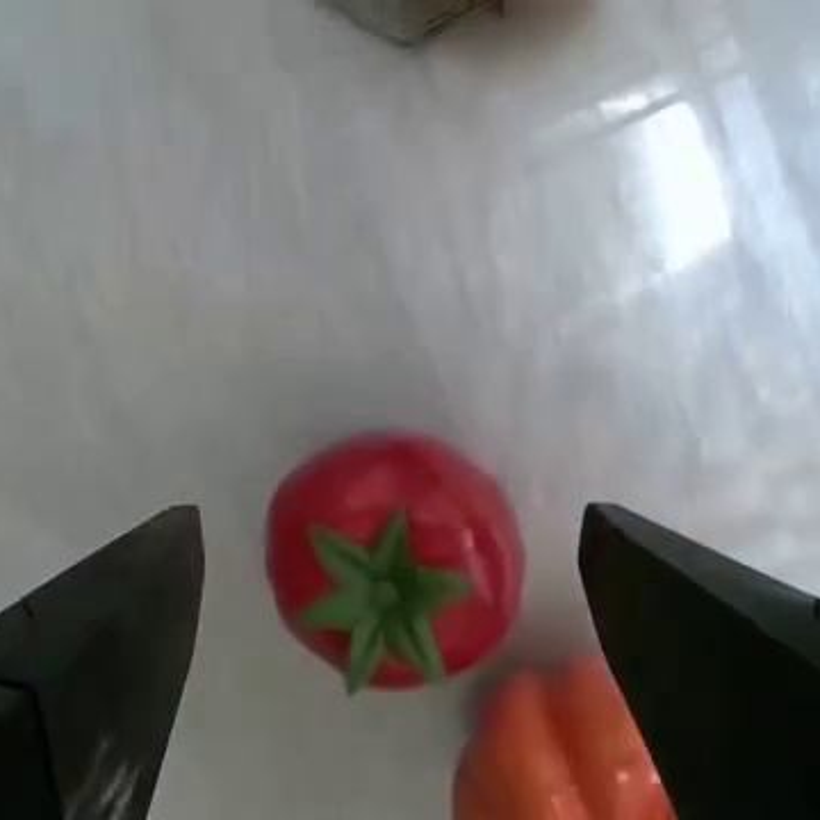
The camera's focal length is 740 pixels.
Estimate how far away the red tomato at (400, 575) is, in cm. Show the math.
Real span ≈ 6.1 cm
Opposite edges: (346, 443), (442, 675)
Span in pixels = sqrt((442 - 346)^2 + (675 - 443)^2) = 251 px
Distance = focal length * real span / span in pixels = 740 * 6.1 / 251 = 18.0 cm
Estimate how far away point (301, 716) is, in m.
0.26
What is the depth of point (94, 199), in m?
0.26
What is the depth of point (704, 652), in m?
0.08
